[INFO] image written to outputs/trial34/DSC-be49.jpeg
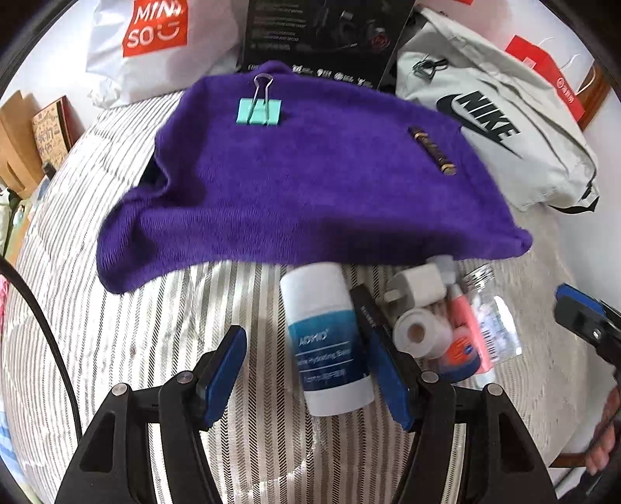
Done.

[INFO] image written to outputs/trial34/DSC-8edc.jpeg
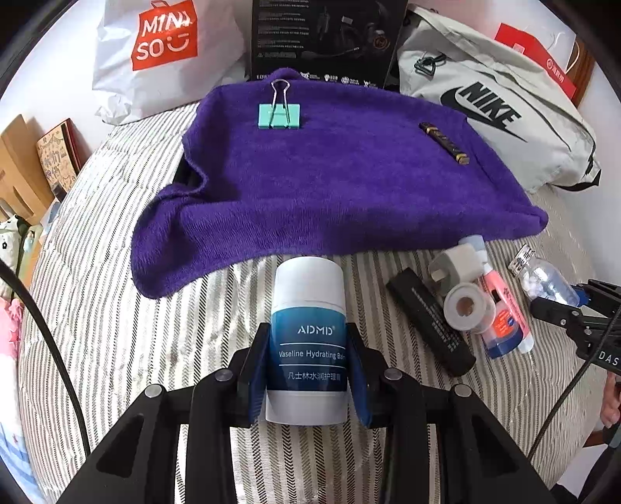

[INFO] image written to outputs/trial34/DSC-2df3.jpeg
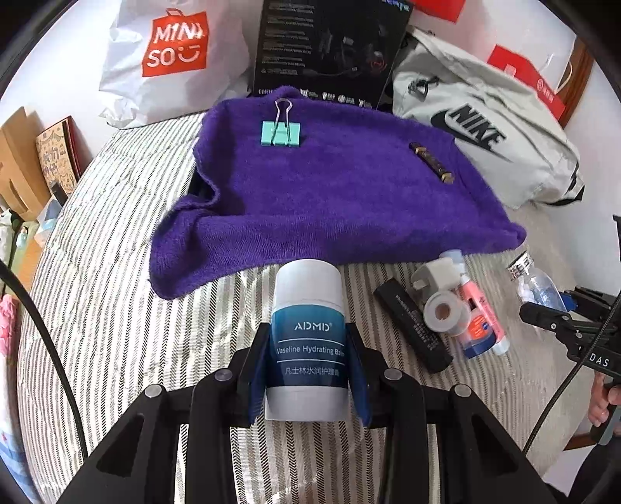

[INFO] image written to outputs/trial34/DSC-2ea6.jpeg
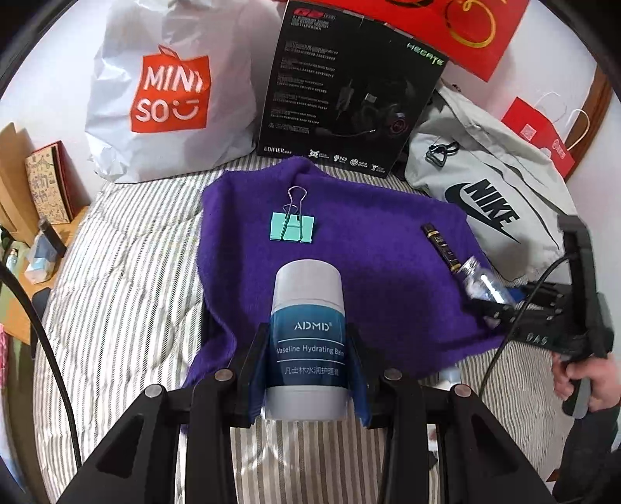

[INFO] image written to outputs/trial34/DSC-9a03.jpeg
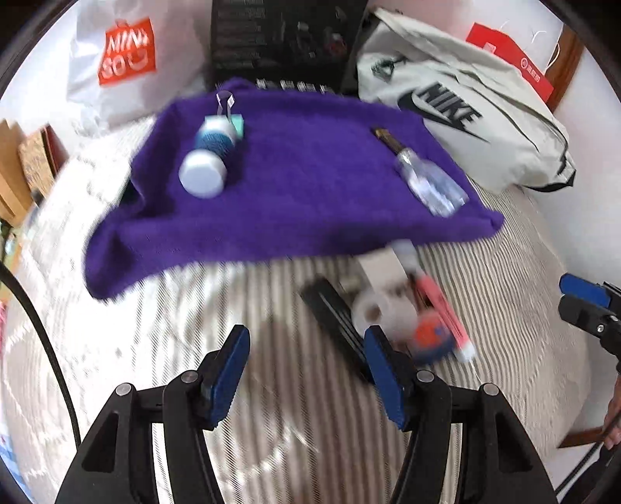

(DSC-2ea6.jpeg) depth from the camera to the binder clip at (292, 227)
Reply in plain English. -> The binder clip at (292, 227) has a depth from the camera of 23.0 centimeters.
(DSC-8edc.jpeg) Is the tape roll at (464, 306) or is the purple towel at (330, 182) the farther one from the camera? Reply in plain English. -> Of the tape roll at (464, 306) and the purple towel at (330, 182), the more distant from the viewpoint is the purple towel.
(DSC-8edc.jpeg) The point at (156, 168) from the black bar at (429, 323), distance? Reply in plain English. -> From the point at (156, 168) to the black bar at (429, 323) it is 26.0 centimeters.
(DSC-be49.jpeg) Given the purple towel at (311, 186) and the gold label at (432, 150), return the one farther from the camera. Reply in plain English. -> Between the purple towel at (311, 186) and the gold label at (432, 150), the object deeper in the scene is the gold label.
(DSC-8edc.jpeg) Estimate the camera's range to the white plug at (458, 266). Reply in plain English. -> From where the picture was taken, the white plug at (458, 266) is about 12.8 centimeters away.
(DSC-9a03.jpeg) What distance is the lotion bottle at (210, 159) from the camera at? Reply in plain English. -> The scene depth at the lotion bottle at (210, 159) is 15.6 centimeters.
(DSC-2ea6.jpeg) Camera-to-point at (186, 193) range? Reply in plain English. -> The scene depth at the point at (186, 193) is 25.0 centimeters.
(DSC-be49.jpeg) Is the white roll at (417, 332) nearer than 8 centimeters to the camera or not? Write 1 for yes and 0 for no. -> 0
